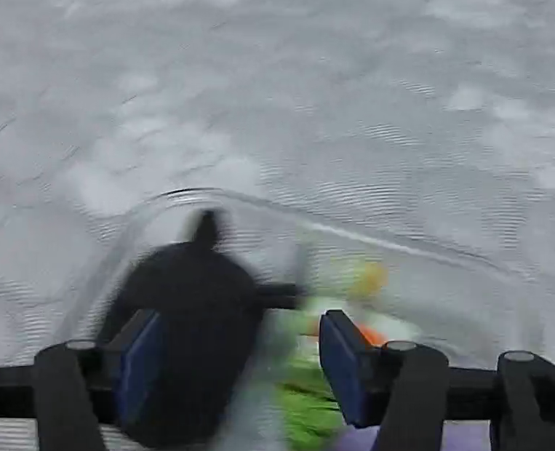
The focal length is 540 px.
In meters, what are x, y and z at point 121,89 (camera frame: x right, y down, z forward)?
(-0.119, -0.104, 0.393)

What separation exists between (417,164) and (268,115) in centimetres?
10.9

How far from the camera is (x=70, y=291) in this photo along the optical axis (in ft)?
0.904

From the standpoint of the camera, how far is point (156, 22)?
0.463 m

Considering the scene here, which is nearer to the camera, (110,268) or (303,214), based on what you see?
(110,268)

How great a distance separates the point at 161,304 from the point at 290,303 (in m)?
0.053

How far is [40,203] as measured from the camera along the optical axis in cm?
31.5

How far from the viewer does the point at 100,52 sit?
16.93 inches

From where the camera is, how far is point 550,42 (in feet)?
1.530

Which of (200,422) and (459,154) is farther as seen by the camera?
(459,154)

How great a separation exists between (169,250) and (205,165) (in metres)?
0.134

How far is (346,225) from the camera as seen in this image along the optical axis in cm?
31.1

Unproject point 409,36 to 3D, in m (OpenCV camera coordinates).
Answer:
(0.121, -0.168, 0.457)

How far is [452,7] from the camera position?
1.637 ft

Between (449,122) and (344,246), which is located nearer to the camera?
(344,246)

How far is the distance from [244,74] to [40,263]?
21.4 centimetres

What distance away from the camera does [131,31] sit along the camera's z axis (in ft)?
1.484
